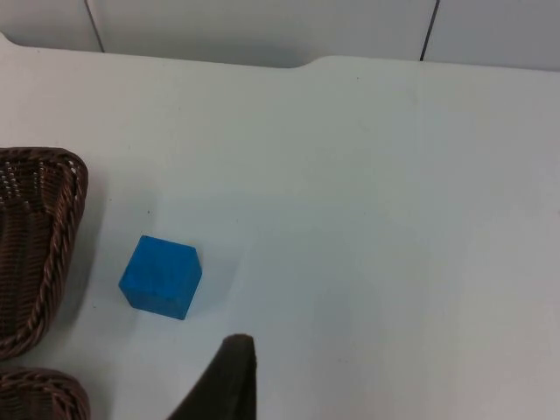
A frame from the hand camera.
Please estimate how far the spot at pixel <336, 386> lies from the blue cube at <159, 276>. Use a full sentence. From the spot at pixel <336, 386> to the blue cube at <159, 276> it is 17.0 cm.
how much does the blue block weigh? Can't tell from a photo.
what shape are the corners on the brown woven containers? Their visible corners are rounded.
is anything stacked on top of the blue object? No, nothing is on top of it.
